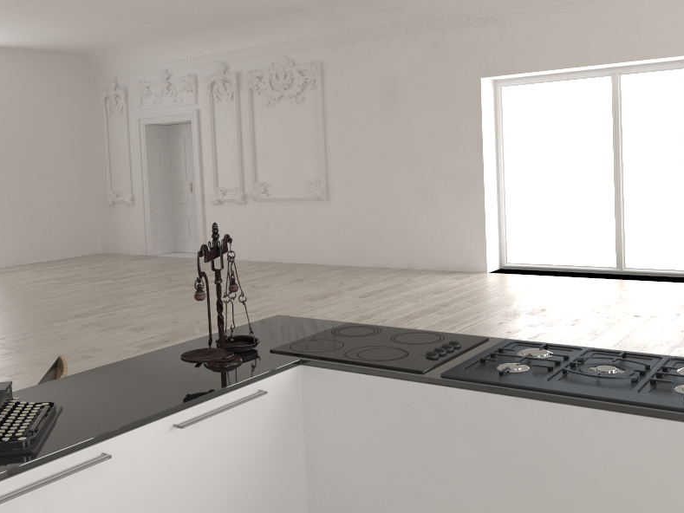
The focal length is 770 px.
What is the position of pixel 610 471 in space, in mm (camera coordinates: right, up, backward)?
(713, -569, -2097)

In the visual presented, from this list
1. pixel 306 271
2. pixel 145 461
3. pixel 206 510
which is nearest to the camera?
pixel 145 461

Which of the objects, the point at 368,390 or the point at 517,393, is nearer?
the point at 517,393

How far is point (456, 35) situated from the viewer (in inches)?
399

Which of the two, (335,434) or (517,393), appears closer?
(517,393)

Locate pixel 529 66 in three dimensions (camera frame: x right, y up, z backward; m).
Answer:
(2.38, 2.42, -9.64)

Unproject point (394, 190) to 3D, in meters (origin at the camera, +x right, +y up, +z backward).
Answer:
(0.75, 0.96, -11.00)

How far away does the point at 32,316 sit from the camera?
8509 millimetres

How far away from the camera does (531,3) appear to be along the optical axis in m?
9.49

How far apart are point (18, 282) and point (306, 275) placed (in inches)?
171

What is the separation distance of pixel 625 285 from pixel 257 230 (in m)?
5.94

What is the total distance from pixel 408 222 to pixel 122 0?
4.92m

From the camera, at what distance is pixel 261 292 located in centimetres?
951

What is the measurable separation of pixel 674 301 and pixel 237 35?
7736 mm

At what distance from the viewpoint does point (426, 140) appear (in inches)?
417

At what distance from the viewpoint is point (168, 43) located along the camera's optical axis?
12942 millimetres

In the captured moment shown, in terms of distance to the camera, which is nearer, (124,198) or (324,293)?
(324,293)

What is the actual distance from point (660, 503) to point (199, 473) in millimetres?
1257

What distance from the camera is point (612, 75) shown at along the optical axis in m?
9.50

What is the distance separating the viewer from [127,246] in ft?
47.5

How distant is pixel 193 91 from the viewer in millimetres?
12966

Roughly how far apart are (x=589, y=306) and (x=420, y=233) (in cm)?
341

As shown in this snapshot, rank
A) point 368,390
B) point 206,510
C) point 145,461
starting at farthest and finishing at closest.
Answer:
point 368,390, point 206,510, point 145,461
